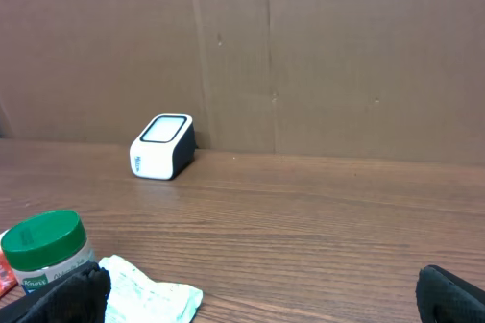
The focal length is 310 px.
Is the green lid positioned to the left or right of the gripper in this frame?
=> left
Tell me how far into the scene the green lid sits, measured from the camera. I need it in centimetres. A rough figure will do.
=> around 29 cm
